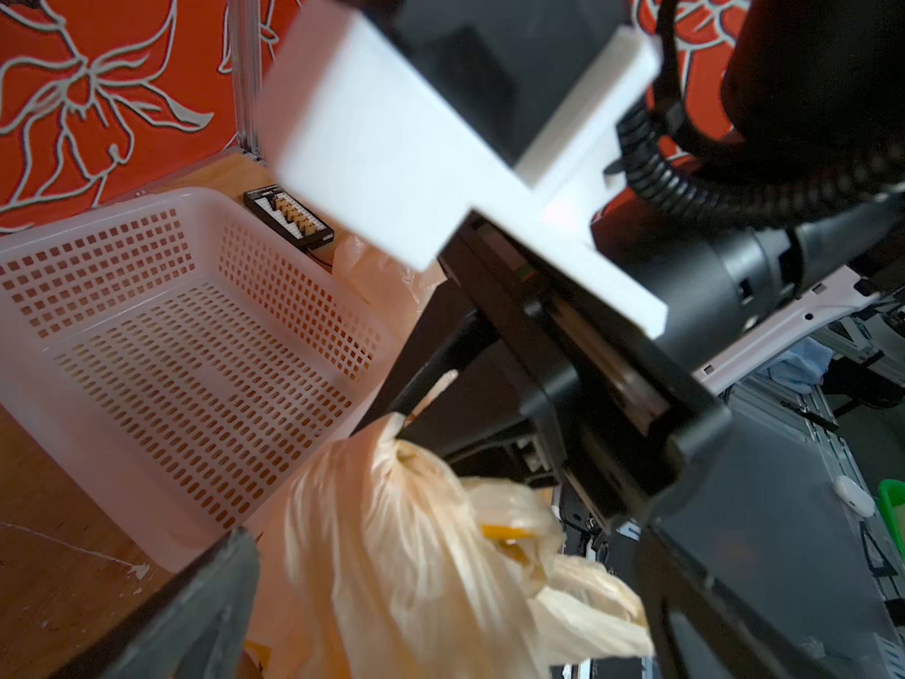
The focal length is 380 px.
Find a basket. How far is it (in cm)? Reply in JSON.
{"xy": [180, 355], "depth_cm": 43.2}
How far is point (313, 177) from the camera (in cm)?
5.6
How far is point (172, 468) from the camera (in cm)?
36.3
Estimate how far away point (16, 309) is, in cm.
35.6
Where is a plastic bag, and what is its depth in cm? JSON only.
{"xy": [421, 581], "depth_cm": 9.6}
